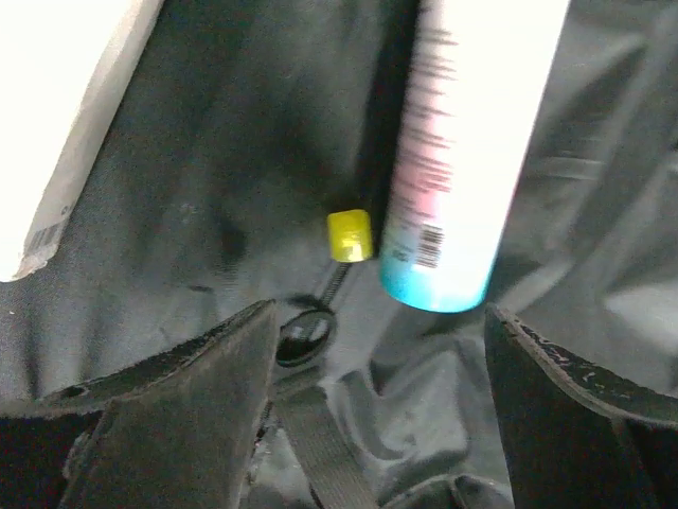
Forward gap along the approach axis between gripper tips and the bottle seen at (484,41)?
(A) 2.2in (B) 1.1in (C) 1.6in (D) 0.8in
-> (A)
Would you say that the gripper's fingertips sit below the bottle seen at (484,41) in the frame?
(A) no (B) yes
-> (B)
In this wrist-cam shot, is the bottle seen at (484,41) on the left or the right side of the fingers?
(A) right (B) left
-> (A)
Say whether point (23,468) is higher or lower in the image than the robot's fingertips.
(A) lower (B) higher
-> (A)
